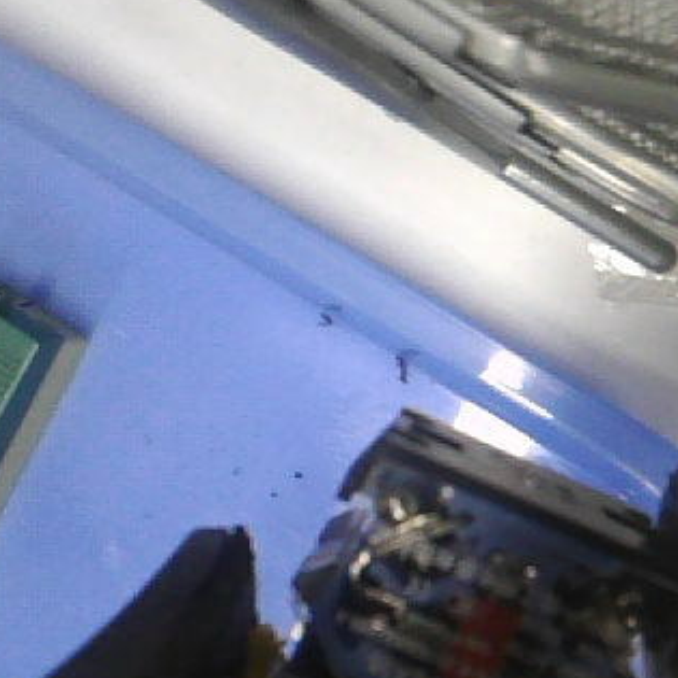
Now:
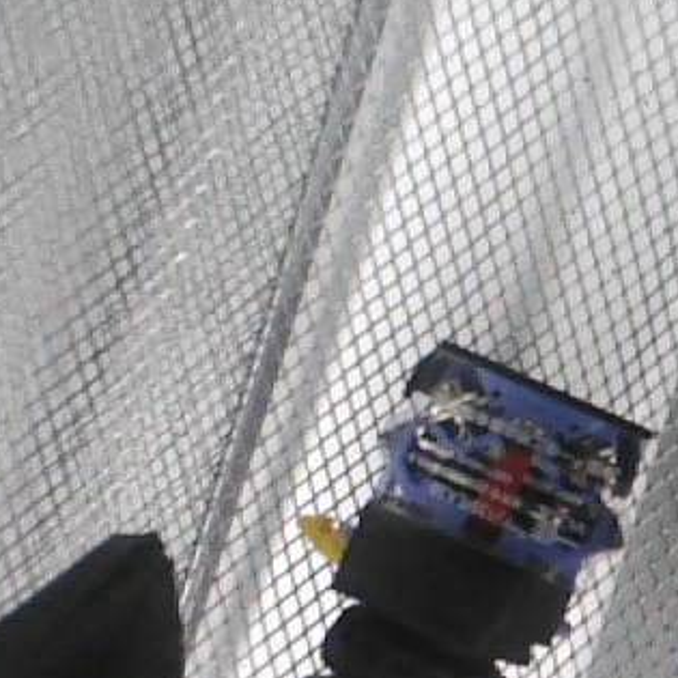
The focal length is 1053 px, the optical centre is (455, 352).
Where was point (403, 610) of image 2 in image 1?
moved
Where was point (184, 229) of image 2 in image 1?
out of view
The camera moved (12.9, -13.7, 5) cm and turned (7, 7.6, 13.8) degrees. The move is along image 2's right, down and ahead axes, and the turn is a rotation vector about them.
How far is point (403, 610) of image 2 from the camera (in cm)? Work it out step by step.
Same point in image 1: it moved, so can't triangulate
Depth by eye ≈ 14.7 cm
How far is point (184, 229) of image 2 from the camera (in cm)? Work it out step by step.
Same point in image 1: out of view, so can't triangulate
Depth by eye ≈ 26.2 cm
